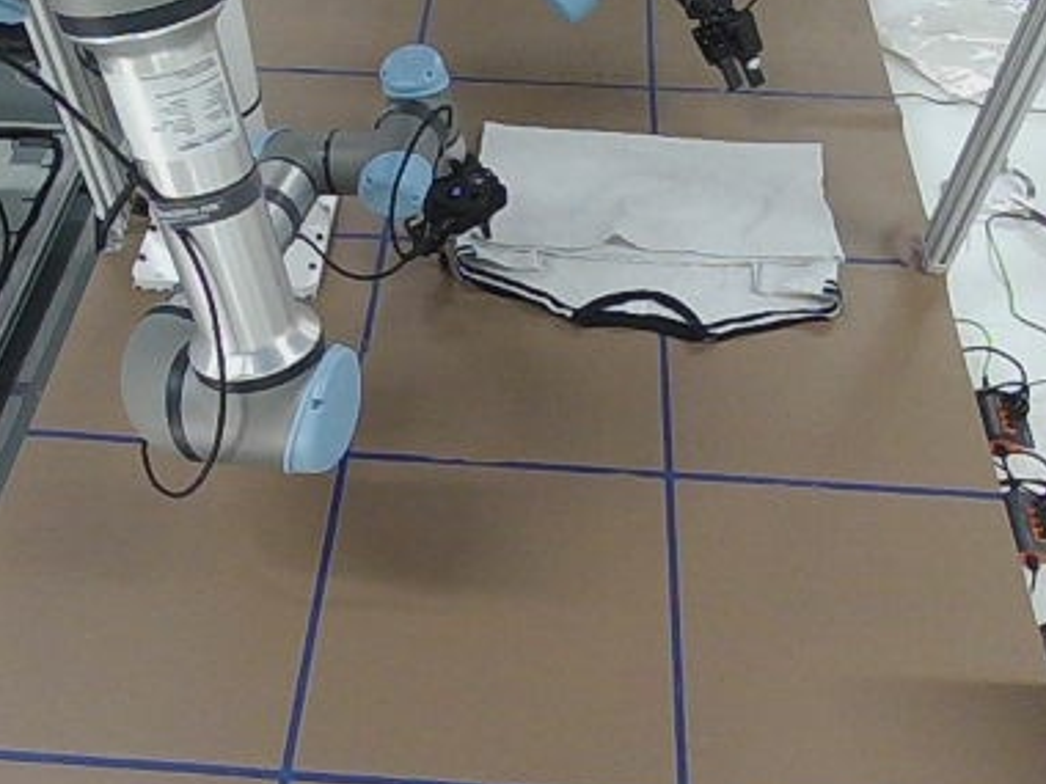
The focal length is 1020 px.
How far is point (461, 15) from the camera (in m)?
1.83
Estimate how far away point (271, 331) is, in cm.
83.8
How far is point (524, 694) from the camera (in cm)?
107.2
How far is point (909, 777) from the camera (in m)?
1.02
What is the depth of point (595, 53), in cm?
175.6
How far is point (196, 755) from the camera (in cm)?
103.6
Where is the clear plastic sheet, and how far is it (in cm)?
(962, 31), 197.1 cm
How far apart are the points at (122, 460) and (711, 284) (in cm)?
82.2
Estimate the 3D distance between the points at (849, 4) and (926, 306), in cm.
78.3
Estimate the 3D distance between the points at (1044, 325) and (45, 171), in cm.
236.7
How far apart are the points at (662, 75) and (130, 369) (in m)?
1.17
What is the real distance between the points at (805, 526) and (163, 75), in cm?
84.7
